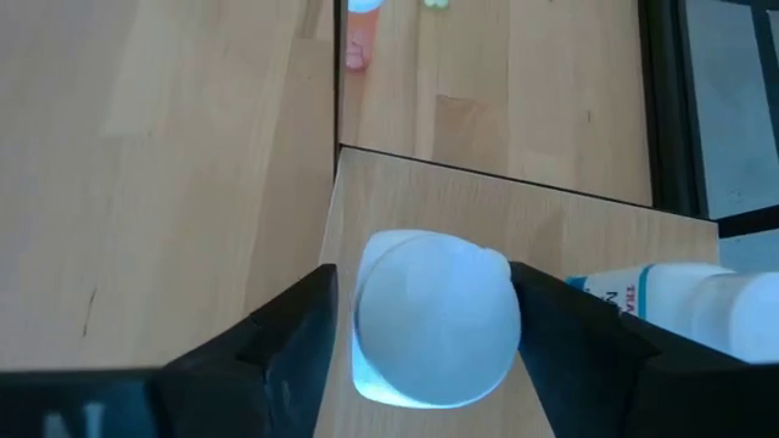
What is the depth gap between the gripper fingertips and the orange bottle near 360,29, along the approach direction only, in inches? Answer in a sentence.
The orange bottle near 360,29 lies ahead of the gripper tips, along the gripper axis, by 6.4 inches.

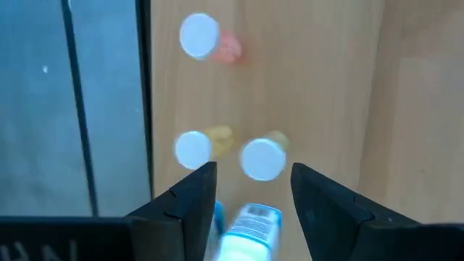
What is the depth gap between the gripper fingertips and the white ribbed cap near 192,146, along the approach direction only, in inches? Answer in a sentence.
The white ribbed cap near 192,146 lies ahead of the gripper tips, along the gripper axis, by 2.3 inches.

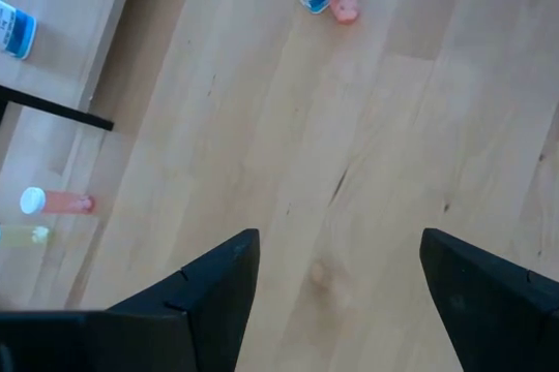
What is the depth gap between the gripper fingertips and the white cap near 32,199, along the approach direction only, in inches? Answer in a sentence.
The white cap near 32,199 lies ahead of the gripper tips, along the gripper axis, by 8.3 inches.

